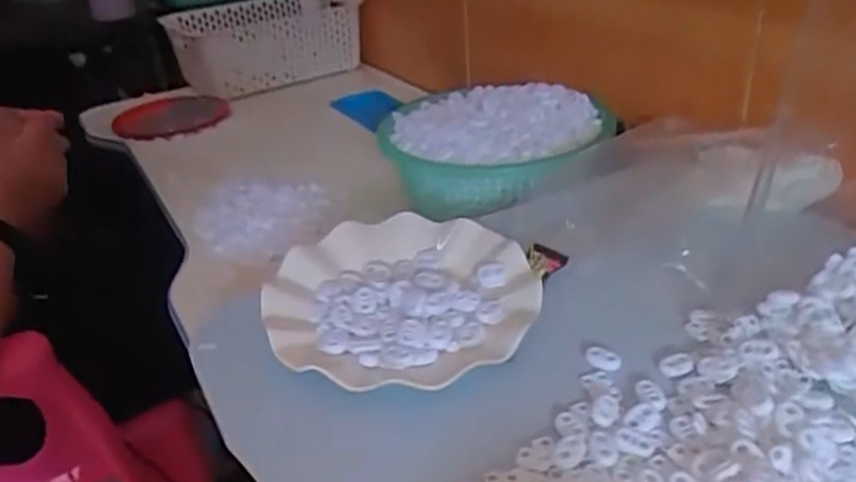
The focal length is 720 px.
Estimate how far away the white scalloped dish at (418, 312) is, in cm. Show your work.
Endpoints: (261, 301), (541, 301)
Actual size ~ 19.0 cm
Size in the image = 541 - 261 = 280 px
Depth = focal length * actual size / size in the image = 720 * 19.0 / 280 = 48.9 cm
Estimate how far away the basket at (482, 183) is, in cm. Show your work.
Endpoints: (399, 176), (612, 113)
Actual size ~ 22.4 cm
Size in the image = sqrt((612 - 399)**2 + (176 - 113)**2) = 222 px
Depth = focal length * actual size / size in the image = 720 * 22.4 / 222 = 72.6 cm
